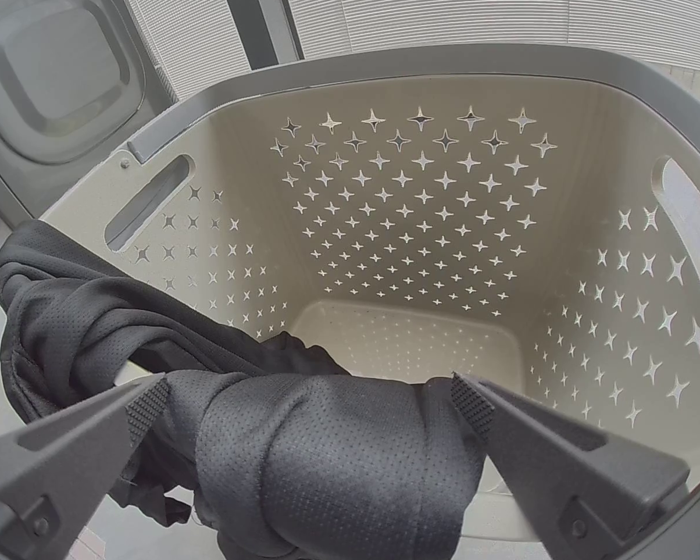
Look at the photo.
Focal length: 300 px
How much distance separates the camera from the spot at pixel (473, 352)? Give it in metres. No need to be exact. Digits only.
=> 0.40
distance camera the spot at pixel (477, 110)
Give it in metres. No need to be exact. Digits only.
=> 0.21
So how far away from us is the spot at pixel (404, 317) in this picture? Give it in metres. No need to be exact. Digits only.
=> 0.45
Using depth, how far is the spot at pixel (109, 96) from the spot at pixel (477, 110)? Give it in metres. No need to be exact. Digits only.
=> 0.50
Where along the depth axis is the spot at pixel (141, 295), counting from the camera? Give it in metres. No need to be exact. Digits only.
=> 0.14
